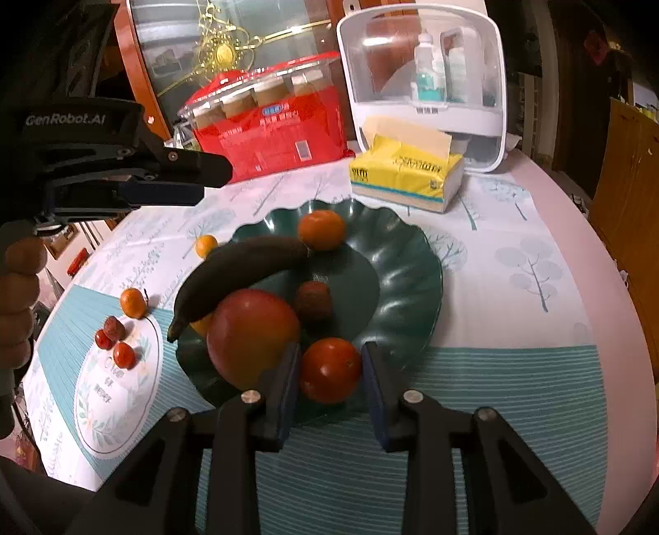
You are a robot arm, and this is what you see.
How far off is the tablecloth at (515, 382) from the small brown fruit at (314, 300)? Give it in cm.
16.1 centimeters
How far off is the orange at (321, 229) from the red tomato at (330, 369)? Give it in cm.
15.4 centimeters
How far off is the green plate at (405, 267) from the large red-orange fruit at (251, 335)? Give it in cm.
13.9 centimeters
Please report the distance between the lens and the large red-orange fruit at (251, 335). Give it in cm.
13.1 centimeters
What's the depth to the tablecloth? Give it in cm.
13.2 centimeters
